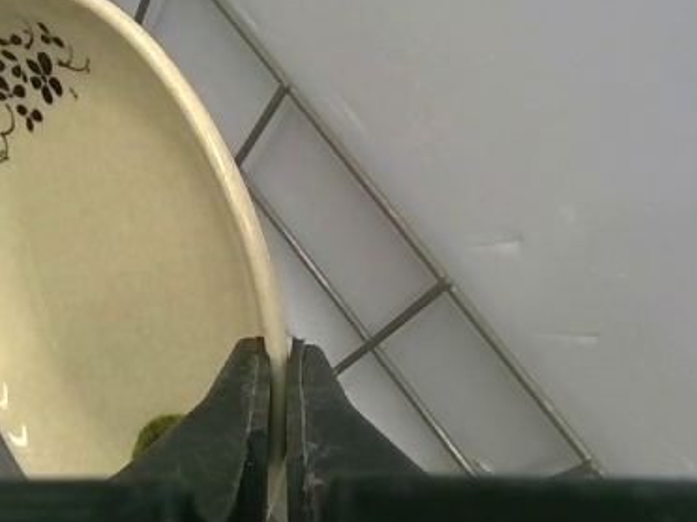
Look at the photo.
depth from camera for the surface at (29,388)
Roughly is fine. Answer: 216 millimetres, roughly.
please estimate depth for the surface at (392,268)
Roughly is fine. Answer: Looks like 302 millimetres.
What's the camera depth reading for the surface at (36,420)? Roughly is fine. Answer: That's 215 millimetres.
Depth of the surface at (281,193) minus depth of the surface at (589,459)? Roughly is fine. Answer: It's 55 millimetres farther away.
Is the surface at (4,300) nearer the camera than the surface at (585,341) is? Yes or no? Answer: yes
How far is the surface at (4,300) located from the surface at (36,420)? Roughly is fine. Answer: I get 38 millimetres.
